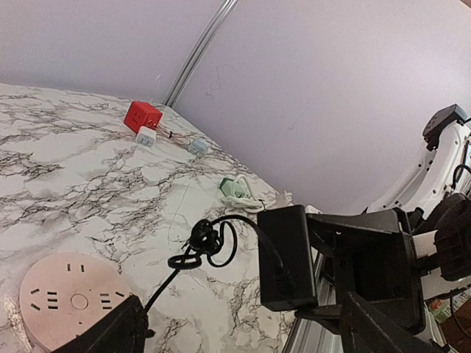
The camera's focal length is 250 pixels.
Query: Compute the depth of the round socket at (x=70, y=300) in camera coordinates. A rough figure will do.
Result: 0.15 meters
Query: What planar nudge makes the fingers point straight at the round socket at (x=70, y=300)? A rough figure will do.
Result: left by 0.13 meters and down by 0.06 meters
